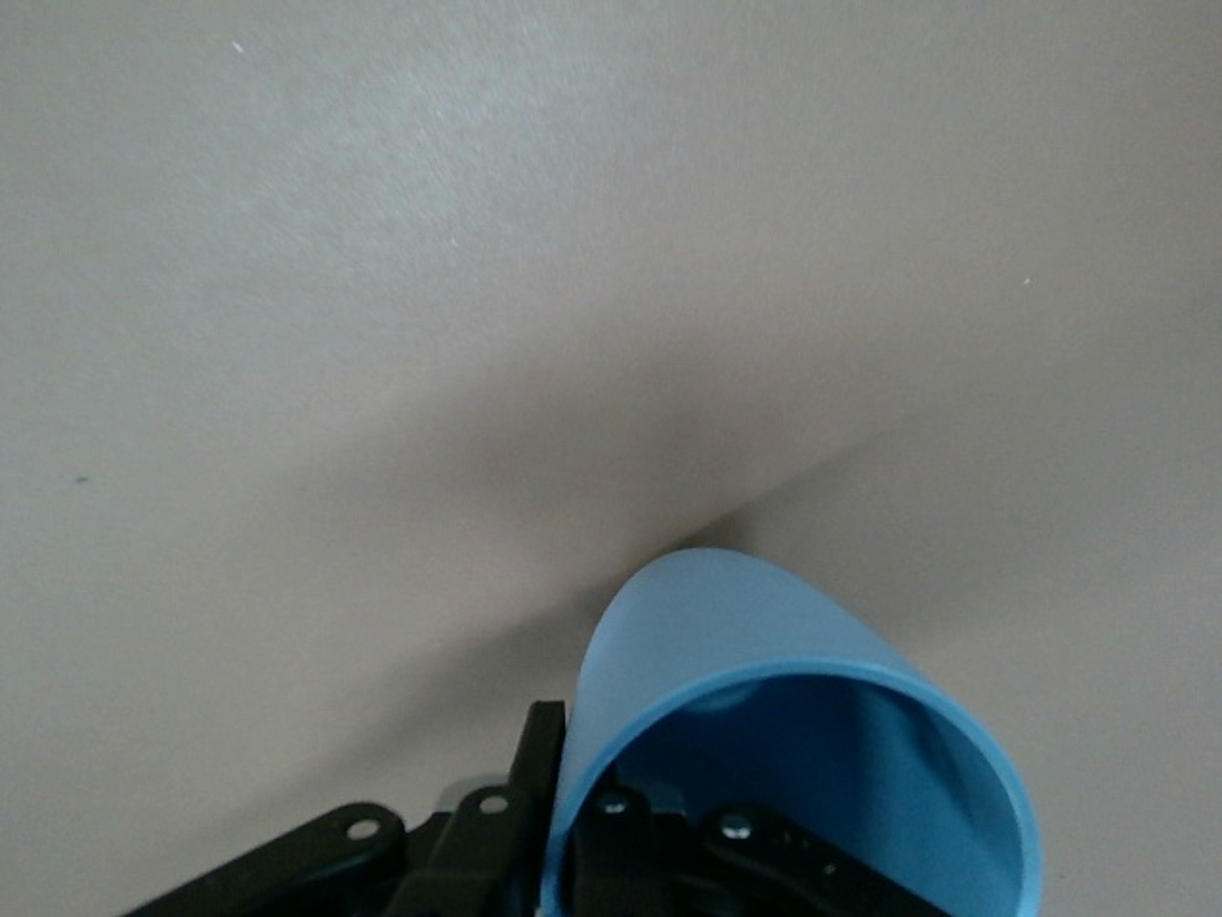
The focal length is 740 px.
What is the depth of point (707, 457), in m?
0.212
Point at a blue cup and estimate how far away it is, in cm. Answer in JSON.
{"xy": [799, 730], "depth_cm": 19.9}
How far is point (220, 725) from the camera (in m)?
0.216
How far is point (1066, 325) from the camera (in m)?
0.214
